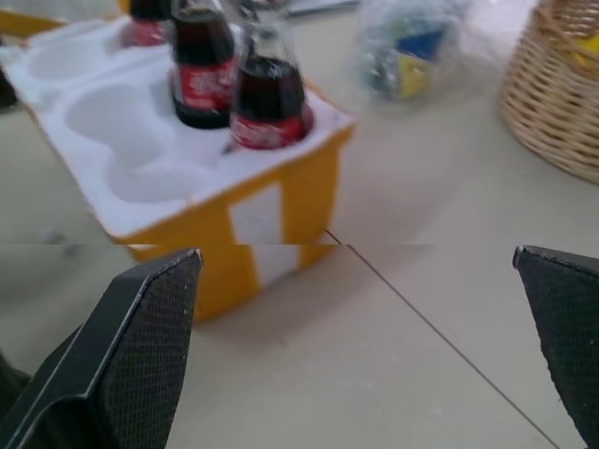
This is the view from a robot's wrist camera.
Query: Is the separation between point (436, 337) and the camera under 130 mm?
A: No B: Yes
Result: A: No
Query: Is the separation between point (68, 89) and the camera under 580 mm?
A: No B: Yes
Result: B: Yes
Query: Is the separation between point (262, 49) and the camera under 600 mm?
A: No B: Yes
Result: B: Yes
Query: Is the separation between point (332, 192) and the camera under 200 mm?
A: Yes B: No
Result: B: No
